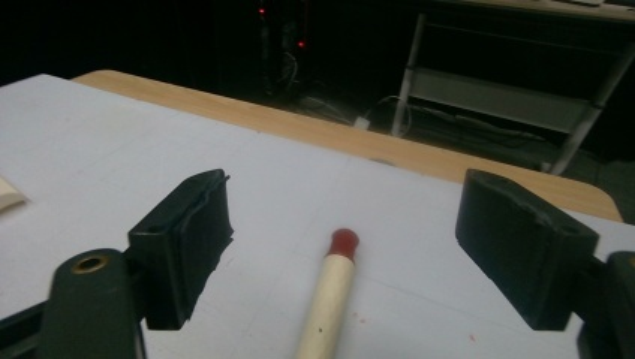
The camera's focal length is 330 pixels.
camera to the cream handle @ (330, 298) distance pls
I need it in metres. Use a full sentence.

From where the picture was taken, the cream handle @ (330, 298) is about 0.20 metres away.

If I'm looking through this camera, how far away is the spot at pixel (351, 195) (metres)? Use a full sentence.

From the viewpoint of this photo, the spot at pixel (351, 195) is 0.32 metres away.

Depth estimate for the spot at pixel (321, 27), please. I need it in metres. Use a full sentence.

In this image, the depth of the spot at pixel (321, 27) is roughly 1.83 metres.

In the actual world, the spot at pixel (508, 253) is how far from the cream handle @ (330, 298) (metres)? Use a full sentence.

The segment joining the spot at pixel (508, 253) and the cream handle @ (330, 298) has a length of 0.14 metres.

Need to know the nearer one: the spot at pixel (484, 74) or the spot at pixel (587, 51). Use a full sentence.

Between the spot at pixel (587, 51) and the spot at pixel (484, 74), the nearer to the camera turns out to be the spot at pixel (587, 51).

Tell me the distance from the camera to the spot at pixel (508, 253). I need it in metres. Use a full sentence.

The spot at pixel (508, 253) appears at a camera distance of 0.08 metres.

